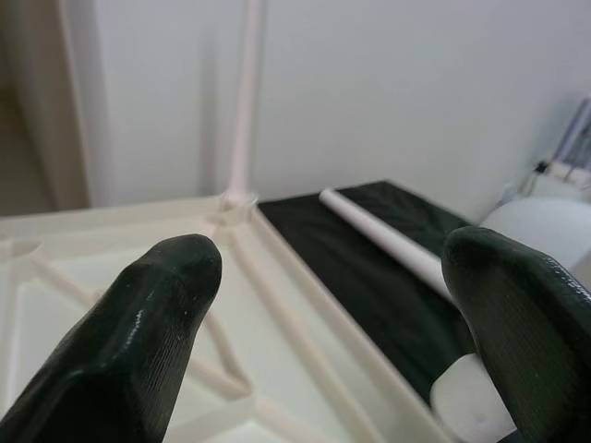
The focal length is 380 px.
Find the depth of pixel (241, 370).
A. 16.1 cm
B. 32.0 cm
B
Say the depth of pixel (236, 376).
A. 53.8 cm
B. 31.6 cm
B
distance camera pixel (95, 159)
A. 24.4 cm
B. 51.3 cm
B
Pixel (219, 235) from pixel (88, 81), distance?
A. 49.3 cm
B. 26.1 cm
B
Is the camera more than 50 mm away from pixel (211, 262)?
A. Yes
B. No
A
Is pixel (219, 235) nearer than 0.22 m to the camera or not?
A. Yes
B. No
B
